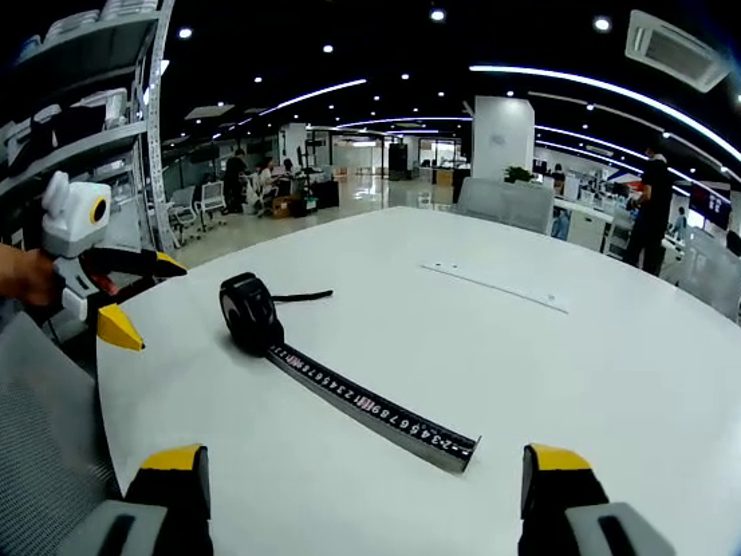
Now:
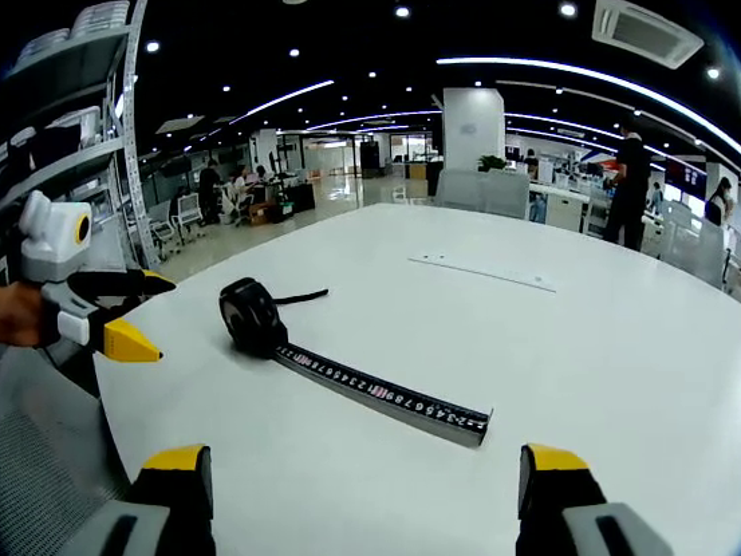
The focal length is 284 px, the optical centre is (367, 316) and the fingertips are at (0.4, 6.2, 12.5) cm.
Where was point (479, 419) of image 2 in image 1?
[465, 445]
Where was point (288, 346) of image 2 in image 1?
[283, 346]
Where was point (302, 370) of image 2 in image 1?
[292, 372]
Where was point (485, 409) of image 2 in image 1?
[473, 435]
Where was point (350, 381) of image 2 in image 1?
[338, 389]
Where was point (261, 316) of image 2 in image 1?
[257, 313]
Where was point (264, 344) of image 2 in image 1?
[258, 342]
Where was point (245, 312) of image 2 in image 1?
[242, 308]
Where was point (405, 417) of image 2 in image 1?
[388, 433]
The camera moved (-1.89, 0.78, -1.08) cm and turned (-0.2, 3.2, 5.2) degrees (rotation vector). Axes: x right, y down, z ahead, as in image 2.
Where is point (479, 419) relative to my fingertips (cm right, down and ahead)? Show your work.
Match in image 1: (465, 445)
Lens distortion: large, but it has little effect on this depth
Corrected for the turn = (465, 445) rotated by (0.2, -3.2, -5.2) degrees = (458, 433)
Parallax in x = 458 − 479 = -21 px
Pixels from centre = 458 − 367 = 91 px
Depth = (focal length × move right − pixels from centre × move ahead) ÷ parallax = (284 × (-1.89) − 91 × (-1.08)) ÷ (-21) = (-536.76 − (-98.28)) ÷ (-21) = -438.48 ÷ (-21) = 20.9 cm
Right of the camera ≈ 9.1 cm
Down from the camera ≈ 8.5 cm
Offset = (right, down, depth) − fingertips = (9.1, 8.5, 20.9) − (0.4, 6.2, 12.5) = (8.7, 2.3, 8.4) cm
If I closed now, would that point be between the fingertips? no
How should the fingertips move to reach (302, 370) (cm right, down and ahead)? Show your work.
Match in image 1: (292, 372)
Lens distortion: small
Corrected for the turn = (292, 372) rotated by (0.2, -3.2, -5.2) degrees = (280, 379)
Parallax in x = 280 − 302 = -22 px
Pixels from centre = 280 − 367 = -87 px
Depth = (focal length × move right − pixels from centre × move ahead) ÷ parallax = (284 × (-1.89) − (-87) × (-1.08)) ÷ (-22) = (-536.76 − 93.96) ÷ (-22) = -630.72 ÷ (-22) = 28.7 cm
Right of the camera ≈ -6.9 cm
Down from the camera ≈ 5.7 cm
Offset = (right, down, depth) − fingertips = (-6.9, 5.7, 28.7) − (0.4, 6.2, 12.5) = (-7.3, -0.5, 16.2) cm
If I closed now, would that point be between the fingertips? no
